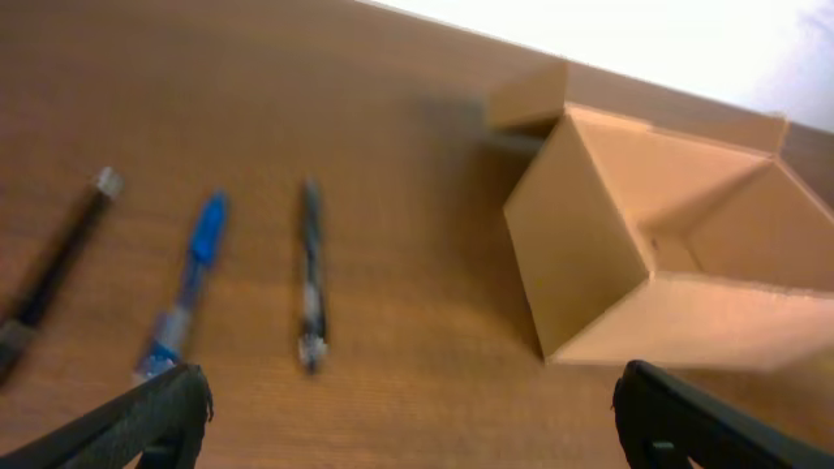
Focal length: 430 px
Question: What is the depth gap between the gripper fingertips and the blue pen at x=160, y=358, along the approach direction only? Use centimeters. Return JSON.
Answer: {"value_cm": 8.8}

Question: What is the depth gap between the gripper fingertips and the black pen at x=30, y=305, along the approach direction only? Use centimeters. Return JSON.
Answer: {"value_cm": 9.8}

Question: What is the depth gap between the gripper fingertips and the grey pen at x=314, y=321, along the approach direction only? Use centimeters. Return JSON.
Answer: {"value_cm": 12.4}

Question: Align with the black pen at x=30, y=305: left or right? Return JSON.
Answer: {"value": "left"}

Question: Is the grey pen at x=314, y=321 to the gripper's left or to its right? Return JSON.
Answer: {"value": "left"}

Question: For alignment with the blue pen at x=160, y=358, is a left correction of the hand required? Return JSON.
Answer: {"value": true}

